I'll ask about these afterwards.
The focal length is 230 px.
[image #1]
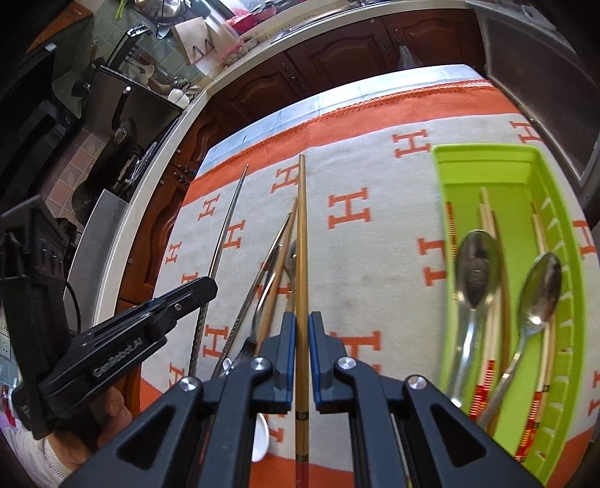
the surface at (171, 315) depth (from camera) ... 12.0 cm
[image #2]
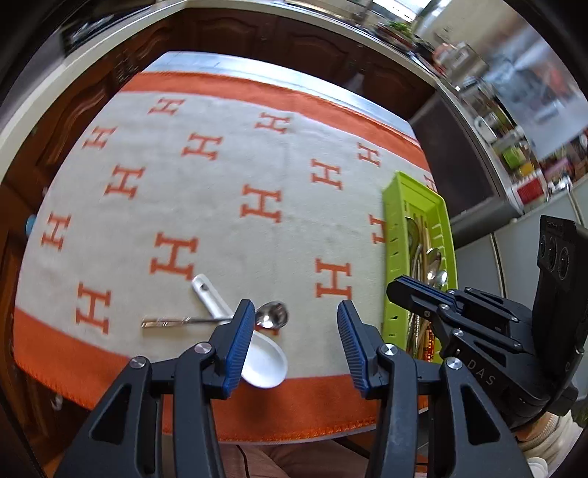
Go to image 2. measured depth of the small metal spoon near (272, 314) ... 21.4 cm
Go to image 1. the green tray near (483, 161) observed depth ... 14.5 cm
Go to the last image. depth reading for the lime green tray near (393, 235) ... 28.1 cm
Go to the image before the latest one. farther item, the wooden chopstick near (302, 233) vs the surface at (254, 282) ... the surface at (254, 282)
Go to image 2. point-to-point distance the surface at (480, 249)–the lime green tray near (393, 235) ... 53.9 cm
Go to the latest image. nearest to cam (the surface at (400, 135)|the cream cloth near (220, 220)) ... the cream cloth near (220, 220)
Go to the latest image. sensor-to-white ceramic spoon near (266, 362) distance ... 18.4 cm
